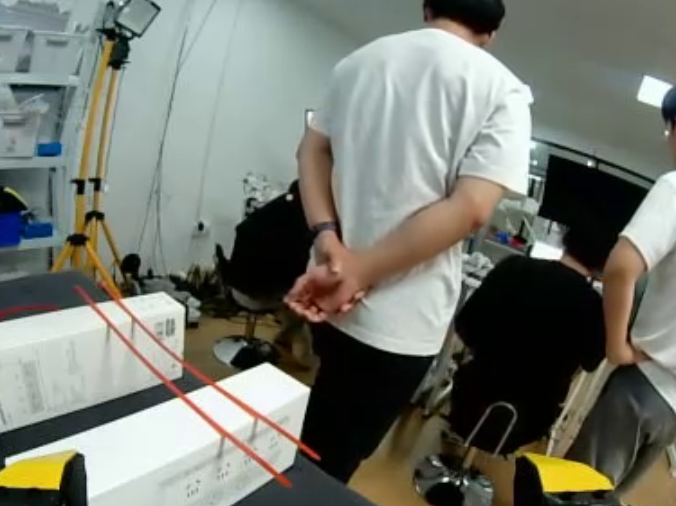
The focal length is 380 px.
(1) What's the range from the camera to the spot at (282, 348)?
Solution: around 217.0 cm
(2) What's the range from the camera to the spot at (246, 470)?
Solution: around 29.7 cm
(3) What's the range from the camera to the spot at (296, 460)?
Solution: around 38.2 cm
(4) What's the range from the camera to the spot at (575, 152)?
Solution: around 459.0 cm
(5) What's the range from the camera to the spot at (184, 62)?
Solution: around 239.5 cm
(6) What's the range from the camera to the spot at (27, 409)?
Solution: around 29.1 cm
